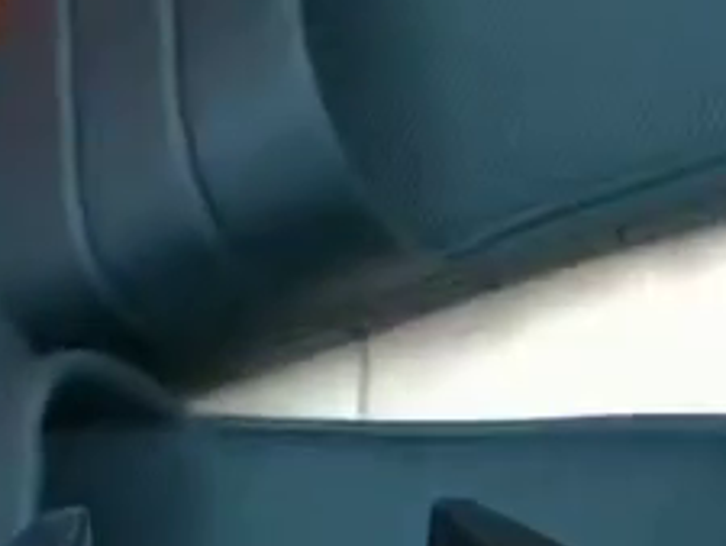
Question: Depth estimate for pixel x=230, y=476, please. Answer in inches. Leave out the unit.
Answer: 7.2

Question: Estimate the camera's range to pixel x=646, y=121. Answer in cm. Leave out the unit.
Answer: 19.8

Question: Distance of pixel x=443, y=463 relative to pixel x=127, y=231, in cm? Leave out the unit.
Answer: 6.8

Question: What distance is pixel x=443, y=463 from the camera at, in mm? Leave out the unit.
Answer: 179

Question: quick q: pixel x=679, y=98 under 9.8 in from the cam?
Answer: yes

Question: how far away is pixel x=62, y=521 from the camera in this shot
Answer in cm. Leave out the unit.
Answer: 9.5

